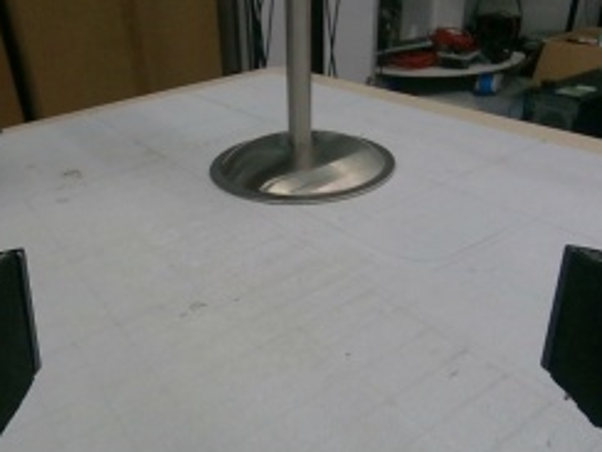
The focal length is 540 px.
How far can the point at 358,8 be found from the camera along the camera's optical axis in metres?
2.425

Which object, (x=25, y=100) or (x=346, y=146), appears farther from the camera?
(x=25, y=100)

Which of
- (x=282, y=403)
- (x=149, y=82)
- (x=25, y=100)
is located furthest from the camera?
(x=149, y=82)

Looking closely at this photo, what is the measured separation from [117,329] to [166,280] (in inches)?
1.85

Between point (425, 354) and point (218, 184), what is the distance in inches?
8.87

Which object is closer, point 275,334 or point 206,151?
point 275,334

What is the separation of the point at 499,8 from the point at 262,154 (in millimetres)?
3328

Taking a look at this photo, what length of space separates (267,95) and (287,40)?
0.865 feet

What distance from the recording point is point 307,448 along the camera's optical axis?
0.640 ft

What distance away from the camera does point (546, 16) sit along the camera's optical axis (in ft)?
10.545

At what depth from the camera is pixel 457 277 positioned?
29.5 cm

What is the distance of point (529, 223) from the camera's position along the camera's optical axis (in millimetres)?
348

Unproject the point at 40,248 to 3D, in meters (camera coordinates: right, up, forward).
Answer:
(-0.170, -0.014, 0.332)

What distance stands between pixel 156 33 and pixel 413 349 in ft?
5.878

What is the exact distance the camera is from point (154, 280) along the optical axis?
29.6 cm

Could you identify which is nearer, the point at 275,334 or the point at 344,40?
the point at 275,334

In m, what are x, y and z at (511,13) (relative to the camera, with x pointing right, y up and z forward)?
(1.193, 1.216, 3.295)

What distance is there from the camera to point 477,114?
0.549 m

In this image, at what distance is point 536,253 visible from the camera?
31.6 cm

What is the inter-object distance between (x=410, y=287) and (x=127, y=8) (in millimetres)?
1724

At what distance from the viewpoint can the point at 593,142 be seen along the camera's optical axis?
1.539 feet

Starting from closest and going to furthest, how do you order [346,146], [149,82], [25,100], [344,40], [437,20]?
[346,146] < [25,100] < [149,82] < [344,40] < [437,20]

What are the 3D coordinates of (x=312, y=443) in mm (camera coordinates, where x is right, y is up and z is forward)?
(4, -80, 197)
